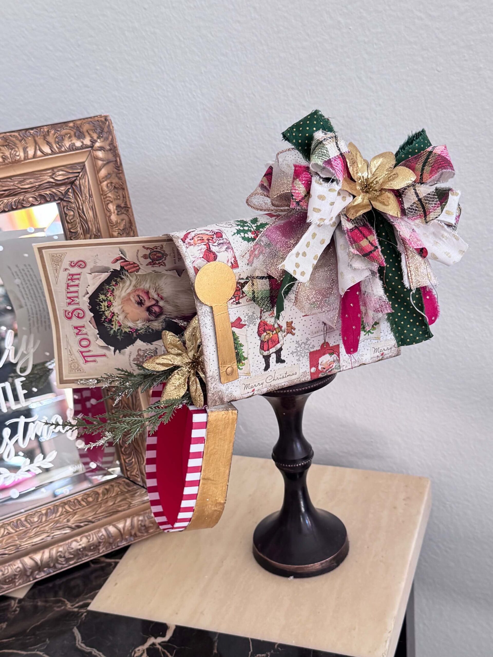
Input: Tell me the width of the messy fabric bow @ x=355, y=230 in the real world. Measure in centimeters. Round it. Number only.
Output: 22
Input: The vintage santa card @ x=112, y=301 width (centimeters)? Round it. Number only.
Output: 14
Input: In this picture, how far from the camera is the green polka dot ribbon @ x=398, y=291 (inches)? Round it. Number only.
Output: 34
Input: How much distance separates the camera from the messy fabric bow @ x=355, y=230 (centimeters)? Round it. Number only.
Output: 83
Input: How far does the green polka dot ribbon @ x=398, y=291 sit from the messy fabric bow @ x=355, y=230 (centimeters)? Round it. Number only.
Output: 8
